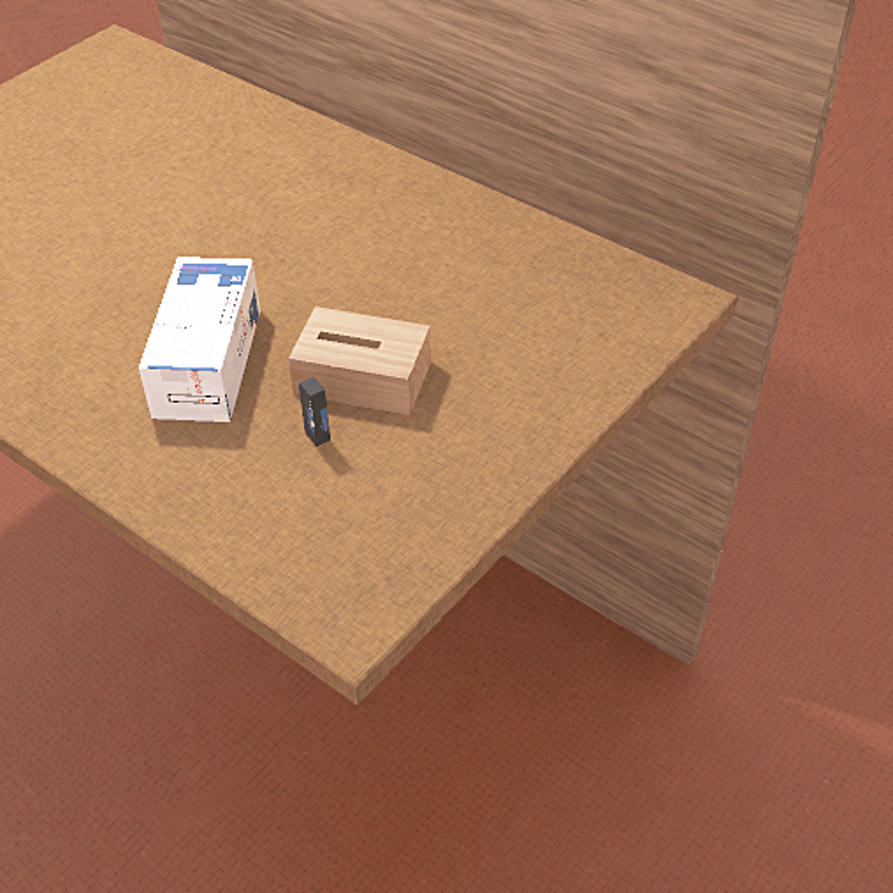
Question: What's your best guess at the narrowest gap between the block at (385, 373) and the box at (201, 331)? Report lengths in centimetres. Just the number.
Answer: 5.4

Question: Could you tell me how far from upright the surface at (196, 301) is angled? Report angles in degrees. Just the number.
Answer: 90

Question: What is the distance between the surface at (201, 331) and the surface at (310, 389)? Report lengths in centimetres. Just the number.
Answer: 13.6

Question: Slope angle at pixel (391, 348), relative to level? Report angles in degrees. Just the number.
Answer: 0

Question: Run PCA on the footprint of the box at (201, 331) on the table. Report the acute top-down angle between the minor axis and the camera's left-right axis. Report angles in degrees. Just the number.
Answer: 5

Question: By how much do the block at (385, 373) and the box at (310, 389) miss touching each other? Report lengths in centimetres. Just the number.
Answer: 3.7

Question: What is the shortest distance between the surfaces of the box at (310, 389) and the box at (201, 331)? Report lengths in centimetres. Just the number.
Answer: 7.5

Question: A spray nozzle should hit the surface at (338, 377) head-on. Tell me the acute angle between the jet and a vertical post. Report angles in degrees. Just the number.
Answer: 89

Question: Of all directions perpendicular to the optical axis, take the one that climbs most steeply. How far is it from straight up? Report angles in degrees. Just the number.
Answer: 46

